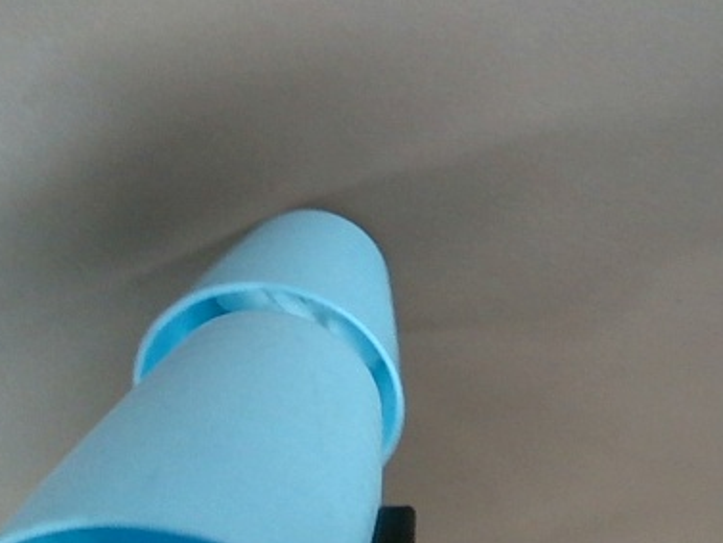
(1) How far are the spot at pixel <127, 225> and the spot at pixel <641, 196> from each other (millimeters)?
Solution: Roughly 190mm
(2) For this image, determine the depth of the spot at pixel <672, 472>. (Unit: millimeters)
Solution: Roughly 312mm
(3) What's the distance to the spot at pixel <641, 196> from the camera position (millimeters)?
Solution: Roughly 260mm
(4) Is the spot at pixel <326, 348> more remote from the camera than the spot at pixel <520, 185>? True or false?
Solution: False
